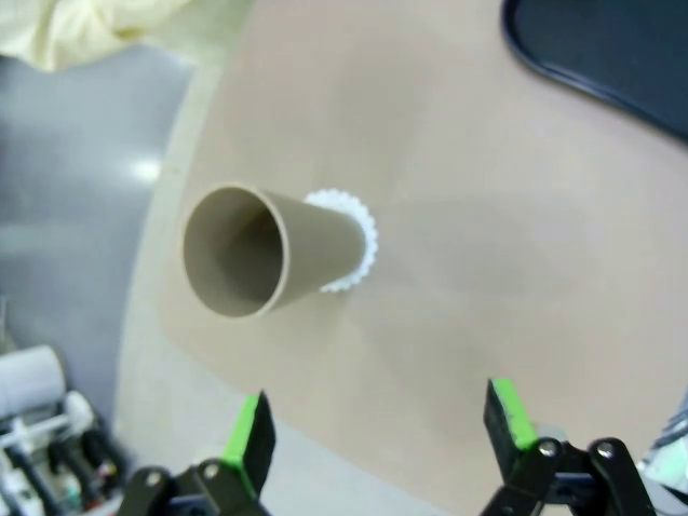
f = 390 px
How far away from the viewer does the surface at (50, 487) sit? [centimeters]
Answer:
Its depth is about 145.2cm.
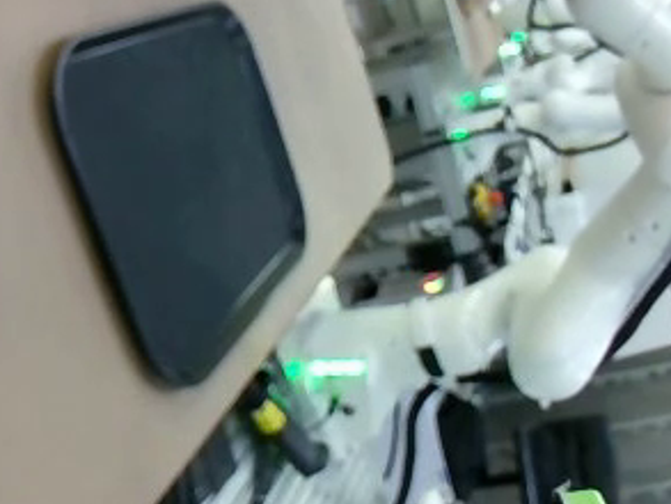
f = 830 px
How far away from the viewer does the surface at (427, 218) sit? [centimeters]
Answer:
Its depth is about 284.2cm.
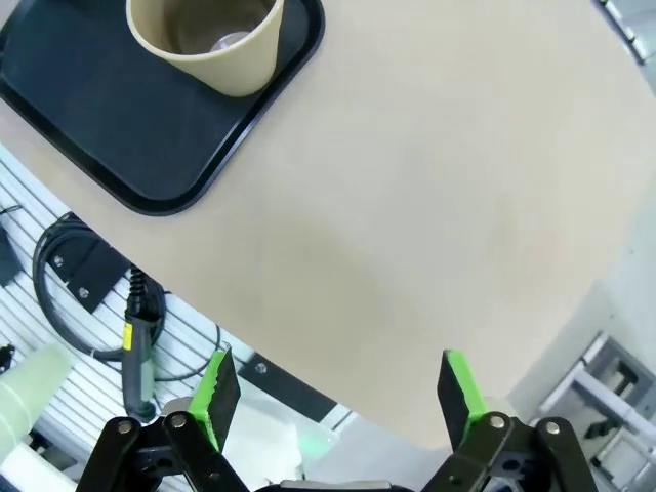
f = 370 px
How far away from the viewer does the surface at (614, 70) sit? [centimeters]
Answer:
Its depth is about 33.4cm.
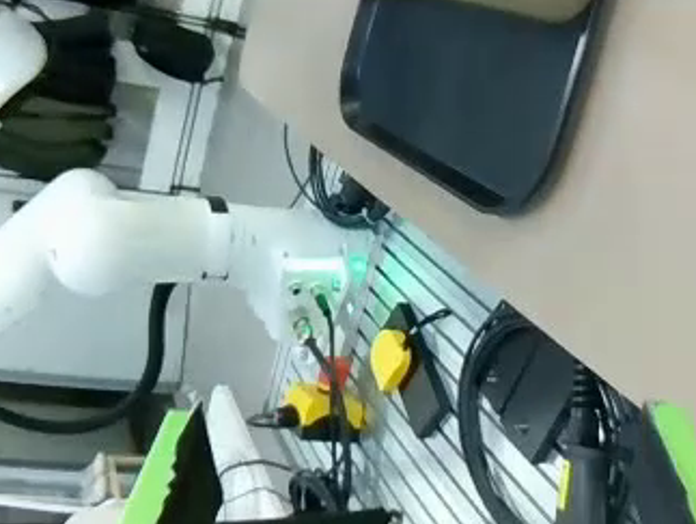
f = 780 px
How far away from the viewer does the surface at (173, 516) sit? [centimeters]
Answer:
Its depth is about 11.3cm.
